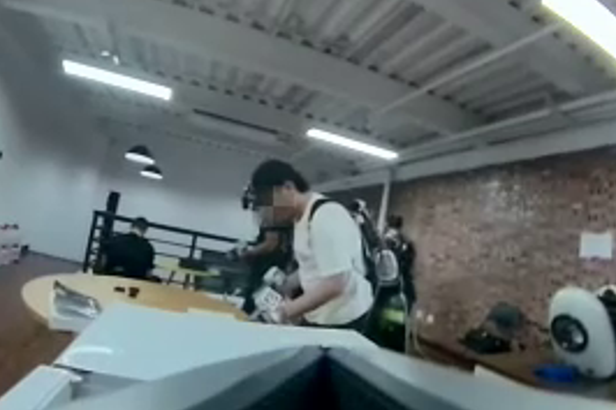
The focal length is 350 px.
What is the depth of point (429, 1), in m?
1.89
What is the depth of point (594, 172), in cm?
258.0
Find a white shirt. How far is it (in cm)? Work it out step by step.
Pixel: (330, 249)
Endpoints: (298, 265), (362, 253)
Apparent span = sqrt((362 - 298)**2 + (265 - 253)**2) = 65 px
True span ~ 25.7 cm
Distance = focal length * true span / apparent span = 350 * 25.7 / 65 = 138.4 cm
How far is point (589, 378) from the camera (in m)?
1.04
